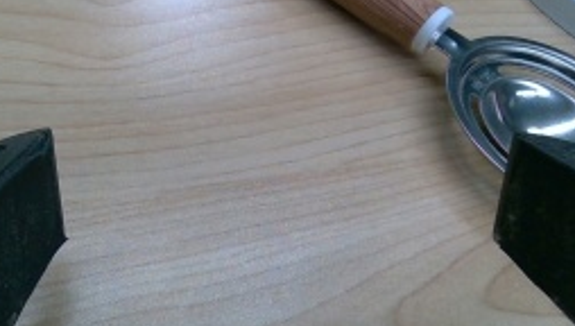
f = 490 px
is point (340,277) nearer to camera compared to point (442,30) Yes.
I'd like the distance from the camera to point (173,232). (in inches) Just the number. 4.7
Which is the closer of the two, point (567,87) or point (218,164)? point (218,164)
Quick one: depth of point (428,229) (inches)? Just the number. 5.6
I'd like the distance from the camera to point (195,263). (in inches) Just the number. 4.6
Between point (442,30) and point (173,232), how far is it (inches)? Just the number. 4.6
